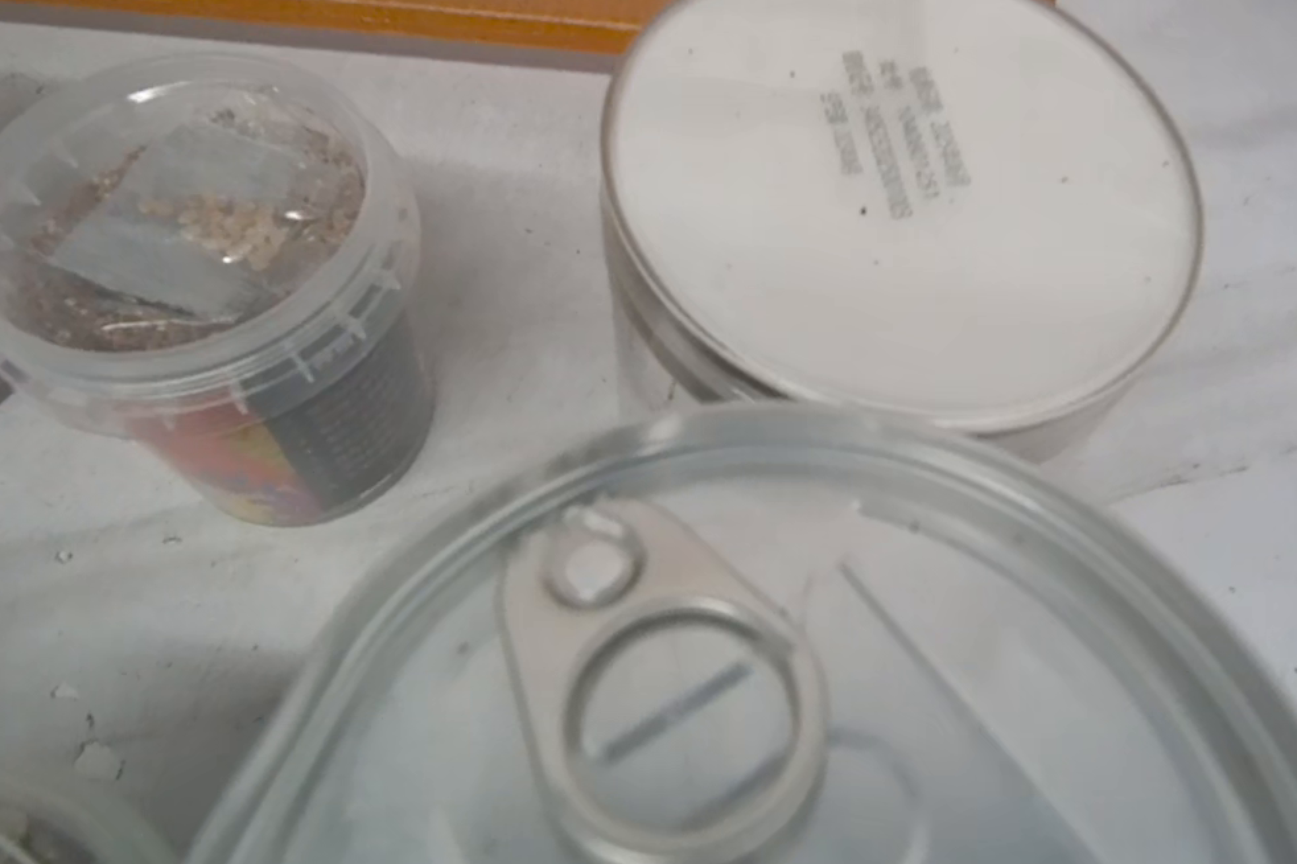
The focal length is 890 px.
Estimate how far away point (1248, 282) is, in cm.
26.1
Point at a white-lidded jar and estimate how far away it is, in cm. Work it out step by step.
Position in the image: (901, 177)
Endpoints: (603, 157), (1201, 236)
Size in pixels = √((1201 − 603)² + (236 − 157)²) = 603 px
True size ≈ 8.4 cm
Distance = focal length × true size / size in pixels = 890 × 8.4 / 603 = 12.4 cm
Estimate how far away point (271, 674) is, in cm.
17.7
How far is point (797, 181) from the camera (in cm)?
12.5
